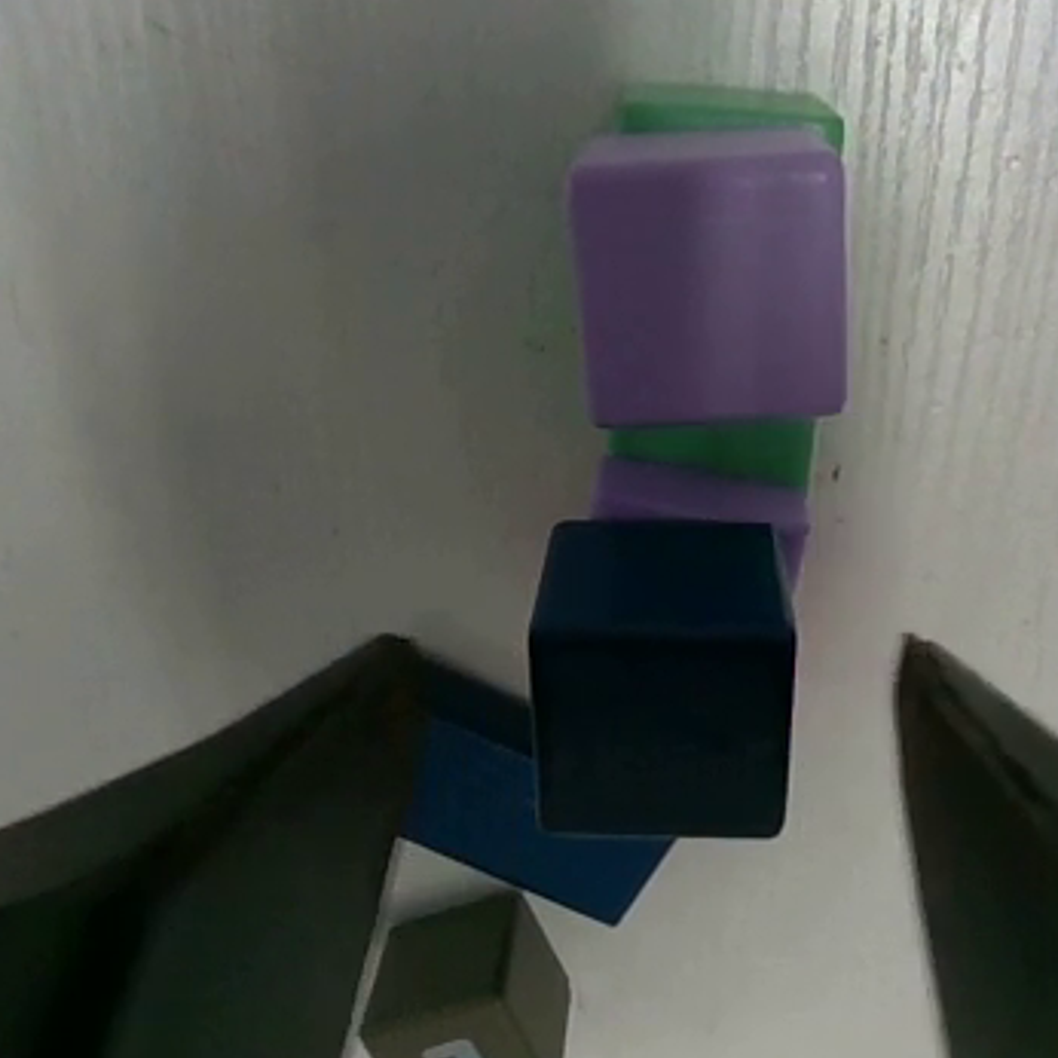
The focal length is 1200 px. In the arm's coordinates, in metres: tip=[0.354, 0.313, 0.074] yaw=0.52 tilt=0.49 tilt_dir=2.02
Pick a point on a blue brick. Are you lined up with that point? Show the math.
Blue brick: at (472, 814)
Going straight down, the gripper lands at: (656, 661)
Gap right in the image: about -0.034 m
Gap up in the image: about -0.058 m
Image right, in the arm's axes = (cos(yaw), sin(yaw)) = (cos(0.52), sin(0.52)) = (0.868, 0.497)
Image up, in the arm's axes = (-sin(yaw), cos(yaw)) = (-0.497, 0.868)
Move = gap right * image right + gap up * image up = -0.034 * (0.868, 0.497) + (-0.058) * (-0.497, 0.868) = (-0.001, -0.067) m
New position = tip + move = (0.354, 0.313) + (-0.001, -0.067) = (0.353, 0.246) m
Length of the move = sqrt((-0.001)^2 + (-0.067)^2) = 0.067 m
Lined up (within 0.02 m)? 0.067 >= 0.02, so no
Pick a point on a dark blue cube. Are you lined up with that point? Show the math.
Dark blue cube: at (662, 631)
Going straight down, the gripper lands at: (656, 661)
Gap right in the image: about 0.001 m
Gap up in the image: about 0.011 m
Image right, in the arm's axes = (cos(yaw), sin(yaw)) = (cos(0.52), sin(0.52)) = (0.868, 0.497)
Image up, in the arm's axes = (-sin(yaw), cos(yaw)) = (-0.497, 0.868)
Move = gap right * image right + gap up * image up = 0.001 * (0.868, 0.497) + 0.011 * (-0.497, 0.868) = (-0.005, 0.010) m
New position = tip + move = (0.354, 0.313) + (-0.005, 0.010) = (0.349, 0.323) m
Length of the move = sqrt((-0.005)^2 + 0.010^2) = 0.011 m
Lined up (within 0.02 m)? 0.011 < 0.02, so yes
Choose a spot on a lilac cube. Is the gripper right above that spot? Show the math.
Lilac cube: at (710, 243)
Going straight down, the gripper lands at: (656, 661)
Gap right in the image: about 0.006 m
Gap up in the image: about 0.052 m
Image right, in the arm's axes = (cos(yaw), sin(yaw)) = (cos(0.52), sin(0.52)) = (0.868, 0.497)
Image up, in the arm's axes = (-sin(yaw), cos(yaw)) = (-0.497, 0.868)
Move = gap right * image right + gap up * image up = 0.006 * (0.868, 0.497) + 0.052 * (-0.497, 0.868) = (-0.021, 0.048) m
New position = tip + move = (0.354, 0.313) + (-0.021, 0.048) = (0.333, 0.361) m
Length of the move = sqrt((-0.021)^2 + 0.048^2) = 0.052 m
Lined up (within 0.02 m)? 0.052 >= 0.02, so no
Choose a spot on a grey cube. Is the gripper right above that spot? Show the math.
Grey cube: at (466, 1022)
Going straight down, the gripper lands at: (656, 661)
Gap right in the image: about -0.036 m
Gap up in the image: about -0.093 m
Image right, in the arm's axes = (cos(yaw), sin(yaw)) = (cos(0.52), sin(0.52)) = (0.868, 0.497)
Image up, in the arm's axes = (-sin(yaw), cos(yaw)) = (-0.497, 0.868)
Move = gap right * image right + gap up * image up = -0.036 * (0.868, 0.497) + (-0.093) * (-0.497, 0.868) = (0.015, -0.099) m
New position = tip + move = (0.354, 0.313) + (0.015, -0.099) = (0.369, 0.214) m
Length of the move = sqrt(0.015^2 + (-0.099)^2) = 0.100 m
Lined up (within 0.02 m)? 0.100 >= 0.02, so no
